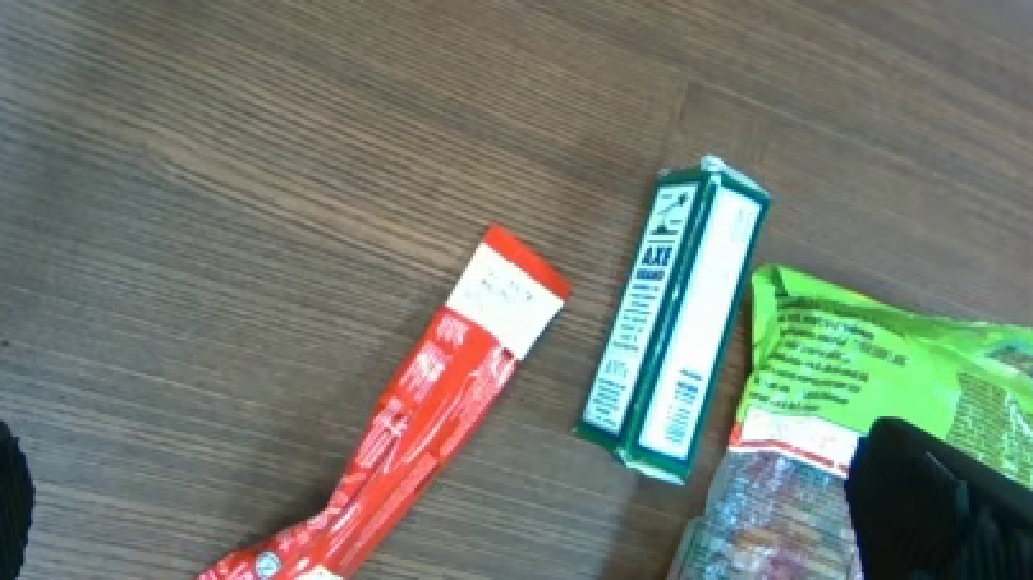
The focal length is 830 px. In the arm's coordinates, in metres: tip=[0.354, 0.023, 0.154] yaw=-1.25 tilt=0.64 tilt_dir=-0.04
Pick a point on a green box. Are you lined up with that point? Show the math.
Green box: pixel (650, 399)
Going straight down, the gripper lands at: (298, 353)
Offset right in the picture ≈ 0.101 m
Offset up in the picture ≈ -0.013 m
Picture right, in the arm's axes = (cos(yaw), sin(yaw)) = (cos(-1.25), sin(-1.25)) = (0.315, -0.949)
Picture up, in the arm's axes = (-sin(yaw), cos(yaw)) = (0.949, 0.315)
Move = offset right × picture right + offset up × picture up = 0.101 × (0.315, -0.949) + (-0.013) × (0.949, 0.315) = (0.019, -0.100) m
New position = tip + move = (0.354, 0.023) + (0.019, -0.100) = (0.373, -0.077) m
Length of the move = √(0.019² + (-0.100)²) = 0.102 m
Lined up (within 0.02 m)? 0.102 ≥ 0.02, so no
